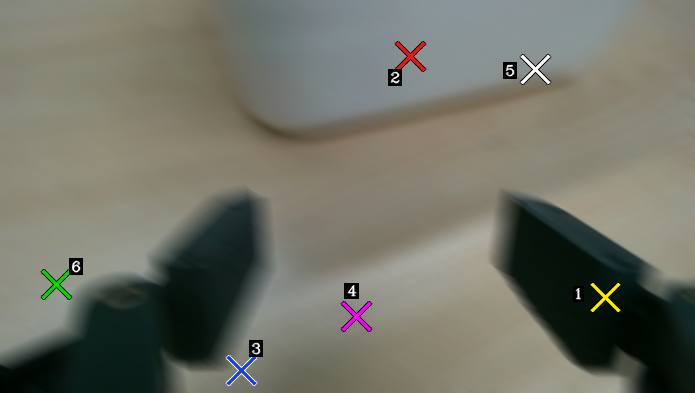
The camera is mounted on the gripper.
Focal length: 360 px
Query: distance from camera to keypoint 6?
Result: Maybe 13.8 cm.
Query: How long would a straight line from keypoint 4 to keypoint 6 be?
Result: Approximately 11.8 cm.
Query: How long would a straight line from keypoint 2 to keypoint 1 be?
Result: My estimate is 13.1 cm.
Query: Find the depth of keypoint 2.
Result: Somewhere near 16.5 cm.
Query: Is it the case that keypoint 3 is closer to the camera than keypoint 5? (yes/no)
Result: yes
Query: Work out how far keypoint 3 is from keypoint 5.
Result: 22.8 cm or so.
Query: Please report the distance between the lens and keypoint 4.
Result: It's roughly 14.5 cm from the lens.
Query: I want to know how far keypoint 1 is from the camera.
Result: It's 6.7 cm away.
